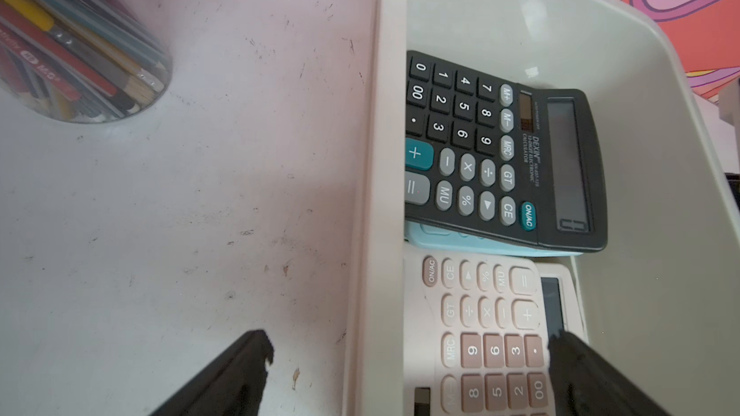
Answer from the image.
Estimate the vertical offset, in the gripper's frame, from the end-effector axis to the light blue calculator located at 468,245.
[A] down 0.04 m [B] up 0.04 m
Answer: [A]
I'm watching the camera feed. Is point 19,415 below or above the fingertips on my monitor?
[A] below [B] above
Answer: [A]
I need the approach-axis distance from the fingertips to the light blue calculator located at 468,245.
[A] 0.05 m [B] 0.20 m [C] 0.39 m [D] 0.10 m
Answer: [D]
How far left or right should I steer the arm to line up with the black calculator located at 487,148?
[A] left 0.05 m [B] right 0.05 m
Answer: [B]
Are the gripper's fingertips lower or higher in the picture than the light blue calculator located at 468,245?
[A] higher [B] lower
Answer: [B]
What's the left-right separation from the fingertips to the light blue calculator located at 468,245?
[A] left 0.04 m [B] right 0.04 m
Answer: [B]
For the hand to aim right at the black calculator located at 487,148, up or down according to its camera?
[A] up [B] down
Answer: [A]
